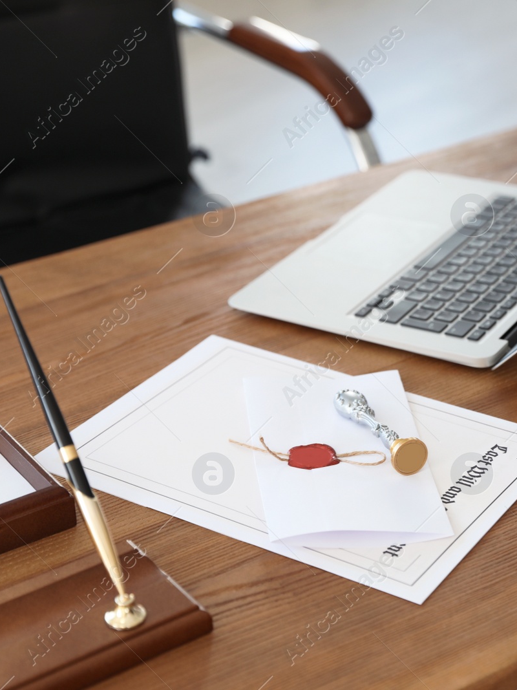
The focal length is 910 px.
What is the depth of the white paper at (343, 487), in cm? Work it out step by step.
Opposite edges: (245, 380), (451, 534)
Real size ≈ 19.8 cm
Apparent size = √((451 - 245)² + (534 - 380)²) = 257 px
Distance from the camera = focal length × real size / apparent size = 910 × 19.8 / 257 = 70.1 cm
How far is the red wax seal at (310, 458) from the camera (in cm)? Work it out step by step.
Opposite edges: (287, 461), (336, 453)
Real size ≈ 3.9 cm
Apparent size = √((336 - 287)² + (461 - 453)²) = 50 px
Distance from the camera = focal length × real size / apparent size = 910 × 3.9 / 50 = 71.0 cm
